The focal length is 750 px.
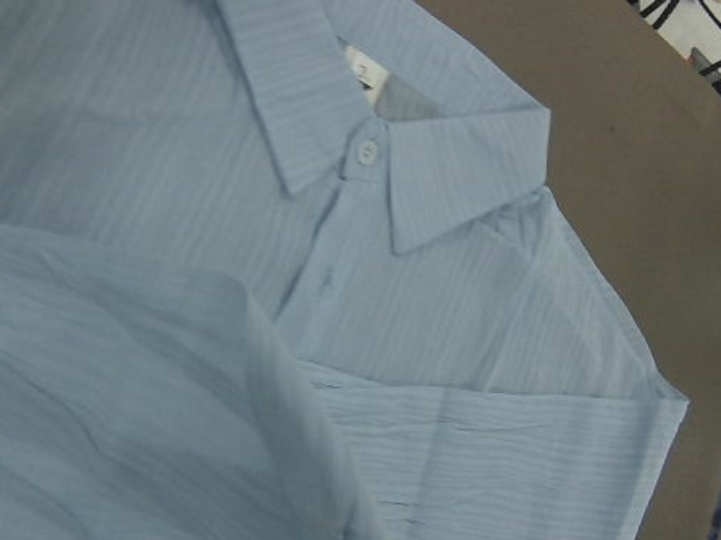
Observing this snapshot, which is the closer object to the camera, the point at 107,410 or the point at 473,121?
the point at 107,410

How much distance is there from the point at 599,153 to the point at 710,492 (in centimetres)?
25.0

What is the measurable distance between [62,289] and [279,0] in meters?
0.158

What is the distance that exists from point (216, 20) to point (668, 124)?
31.2cm

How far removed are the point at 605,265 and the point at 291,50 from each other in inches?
9.24

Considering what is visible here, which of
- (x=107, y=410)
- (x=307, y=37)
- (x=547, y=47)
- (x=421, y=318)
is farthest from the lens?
(x=547, y=47)

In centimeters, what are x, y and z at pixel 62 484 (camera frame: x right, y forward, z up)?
(-11.2, 27.6, -8.0)

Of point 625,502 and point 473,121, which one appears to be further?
point 625,502

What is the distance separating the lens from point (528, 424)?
41.6 centimetres

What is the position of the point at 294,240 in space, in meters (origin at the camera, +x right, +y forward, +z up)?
(-0.030, 0.338, 0.013)

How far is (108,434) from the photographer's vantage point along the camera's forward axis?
28.2cm

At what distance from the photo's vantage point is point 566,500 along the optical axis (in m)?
0.428

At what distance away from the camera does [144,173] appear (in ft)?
0.990

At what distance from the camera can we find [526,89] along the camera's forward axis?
0.422 meters

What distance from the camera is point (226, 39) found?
12.80 inches

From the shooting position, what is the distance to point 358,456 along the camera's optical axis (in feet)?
1.153

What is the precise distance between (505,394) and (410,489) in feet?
0.261

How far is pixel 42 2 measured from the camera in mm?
283

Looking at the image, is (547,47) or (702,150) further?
(702,150)

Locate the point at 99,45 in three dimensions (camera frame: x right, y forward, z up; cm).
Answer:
(-10.1, 29.4, 8.7)

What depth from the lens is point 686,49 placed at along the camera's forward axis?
2.135ft

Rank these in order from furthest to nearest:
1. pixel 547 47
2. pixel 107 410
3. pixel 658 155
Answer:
pixel 658 155 → pixel 547 47 → pixel 107 410

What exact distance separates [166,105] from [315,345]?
12.2 centimetres
